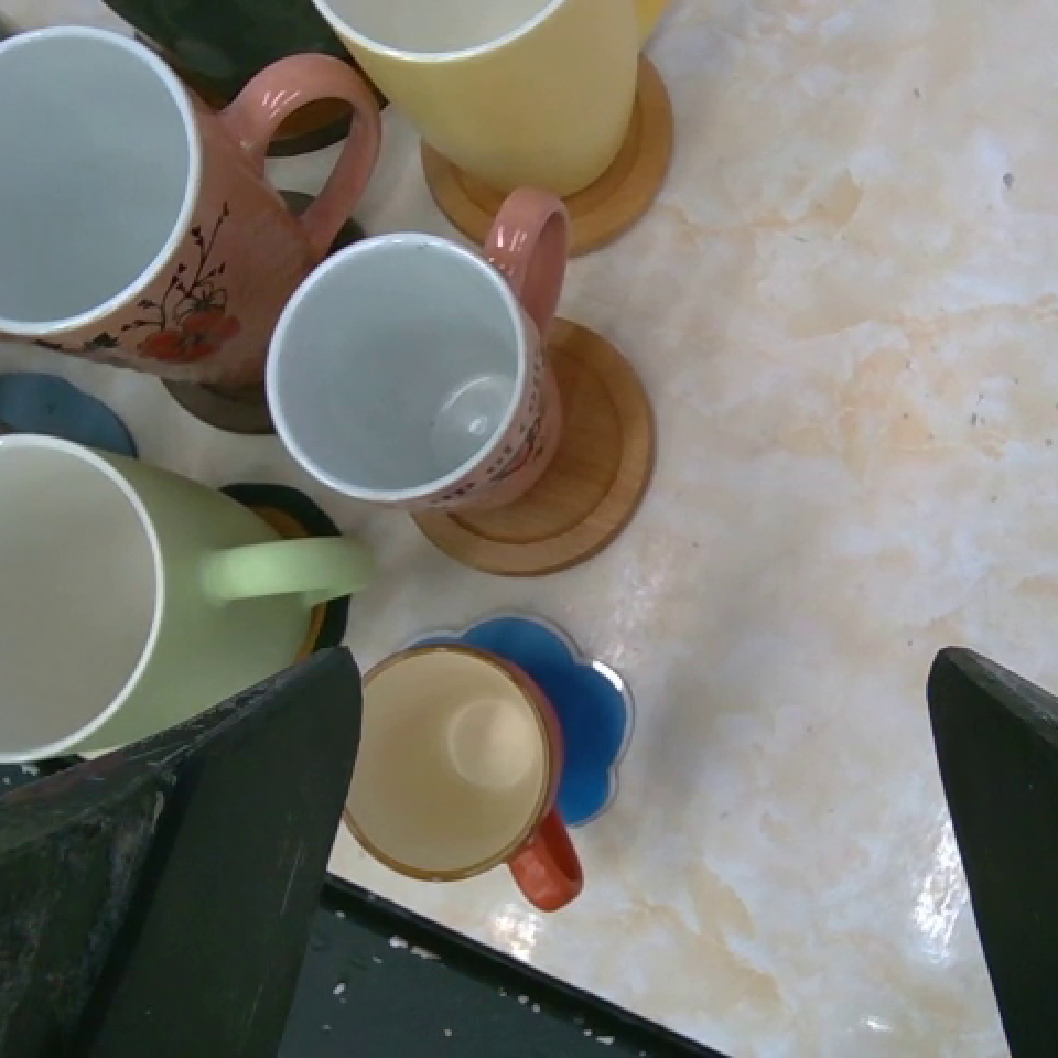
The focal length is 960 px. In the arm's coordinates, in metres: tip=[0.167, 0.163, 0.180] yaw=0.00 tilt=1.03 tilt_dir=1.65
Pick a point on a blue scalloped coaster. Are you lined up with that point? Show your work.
Blue scalloped coaster: pixel (587, 693)
Going straight down, the gripper lands at: (713, 677)
Offset right in the image ≈ -0.042 m
Offset up in the image ≈ -0.005 m
Image right, in the arm's axes = (cos(yaw), sin(yaw)) = (cos(0.00), sin(0.00)) = (1.000, 0.000)
Image up, in the arm's axes = (-sin(yaw), cos(yaw)) = (0.000, 1.000)
Move = offset right * image right + offset up * image up = -0.042 * (1.000, 0.000) + (-0.005) * (0.000, 1.000) = (-0.042, -0.005) m
Target = tip + move = (0.167, 0.163) + (-0.042, -0.005) = (0.125, 0.158) m
Length of the move = sqrt((-0.042)^2 + (-0.005)^2) = 0.042 m
Lined up (within 0.02 m)? 0.042 >= 0.02, so no
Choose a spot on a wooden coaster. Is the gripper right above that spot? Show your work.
Wooden coaster: pixel (527, 538)
Going straight down, the gripper lands at: (713, 677)
Offset right in the image ≈ -0.061 m
Offset up in the image ≈ 0.045 m
Image right, in the arm's axes = (cos(yaw), sin(yaw)) = (cos(0.00), sin(0.00)) = (1.000, 0.000)
Image up, in the arm's axes = (-sin(yaw), cos(yaw)) = (0.000, 1.000)
Move = offset right * image right + offset up * image up = -0.061 * (1.000, 0.000) + 0.045 * (0.000, 1.000) = (-0.061, 0.045) m
Target = tip + move = (0.167, 0.163) + (-0.061, 0.045) = (0.106, 0.208) m
Length of the move = sqrt((-0.061)^2 + 0.045^2) = 0.076 m
Lined up (within 0.02 m)? 0.076 >= 0.02, so no
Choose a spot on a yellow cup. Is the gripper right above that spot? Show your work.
Yellow cup: pixel (501, 71)
Going straight down, the gripper lands at: (713, 677)
Offset right in the image ≈ -0.046 m
Offset up in the image ≈ 0.148 m
Image right, in the arm's axes = (cos(yaw), sin(yaw)) = (cos(0.00), sin(0.00)) = (1.000, 0.000)
Image up, in the arm's axes = (-sin(yaw), cos(yaw)) = (0.000, 1.000)
Move = offset right * image right + offset up * image up = -0.046 * (1.000, 0.000) + 0.148 * (0.000, 1.000) = (-0.046, 0.148) m
Target = tip + move = (0.167, 0.163) + (-0.046, 0.148) = (0.121, 0.311) m
Length of the move = sqrt((-0.046)^2 + 0.148^2) = 0.155 m
Lined up (within 0.02 m)? 0.155 >= 0.02, so no
